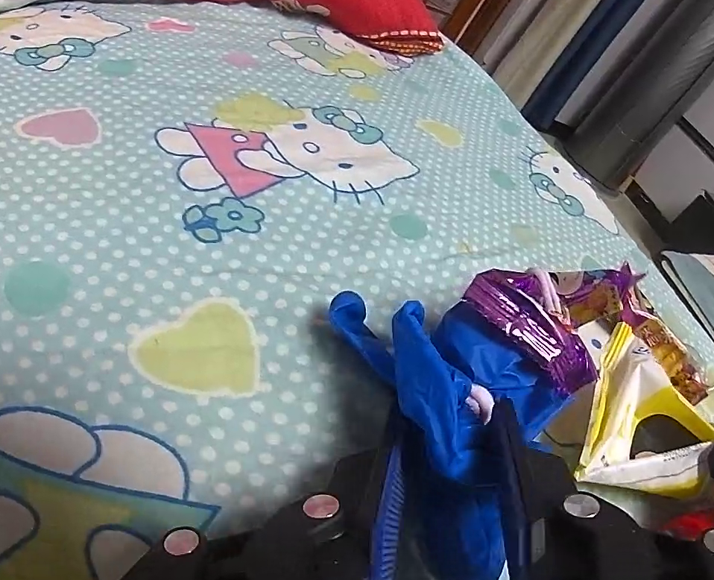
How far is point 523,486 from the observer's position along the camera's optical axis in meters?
0.077

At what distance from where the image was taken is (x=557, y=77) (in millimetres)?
1756

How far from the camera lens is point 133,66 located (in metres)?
0.197

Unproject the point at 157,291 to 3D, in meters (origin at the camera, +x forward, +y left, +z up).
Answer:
(0.128, 0.060, 0.000)

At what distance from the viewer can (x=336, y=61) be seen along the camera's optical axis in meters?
0.291

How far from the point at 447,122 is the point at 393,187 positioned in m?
0.117

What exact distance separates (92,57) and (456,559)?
269 millimetres

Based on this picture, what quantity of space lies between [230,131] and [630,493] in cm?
22.5

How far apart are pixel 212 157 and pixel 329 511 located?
0.147 m

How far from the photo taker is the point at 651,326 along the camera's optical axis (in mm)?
198

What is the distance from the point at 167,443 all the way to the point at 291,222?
0.094 meters

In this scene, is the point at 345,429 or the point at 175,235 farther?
the point at 175,235

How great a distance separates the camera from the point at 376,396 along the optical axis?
0.438 feet

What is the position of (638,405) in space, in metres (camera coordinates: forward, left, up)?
(0.140, -0.101, -0.042)

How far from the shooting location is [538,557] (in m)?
0.062

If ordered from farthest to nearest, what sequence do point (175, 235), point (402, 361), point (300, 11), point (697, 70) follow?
point (697, 70) > point (300, 11) > point (175, 235) > point (402, 361)

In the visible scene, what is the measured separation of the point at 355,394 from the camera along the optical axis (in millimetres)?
132

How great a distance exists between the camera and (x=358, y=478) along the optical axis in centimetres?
8.6

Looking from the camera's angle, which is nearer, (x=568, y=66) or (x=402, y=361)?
(x=402, y=361)

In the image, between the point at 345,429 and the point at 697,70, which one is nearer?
the point at 345,429

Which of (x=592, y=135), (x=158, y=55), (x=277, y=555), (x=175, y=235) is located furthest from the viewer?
(x=592, y=135)

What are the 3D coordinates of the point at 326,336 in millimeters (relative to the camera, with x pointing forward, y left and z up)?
(142, 10, -14)

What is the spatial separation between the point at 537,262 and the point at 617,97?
2235 millimetres
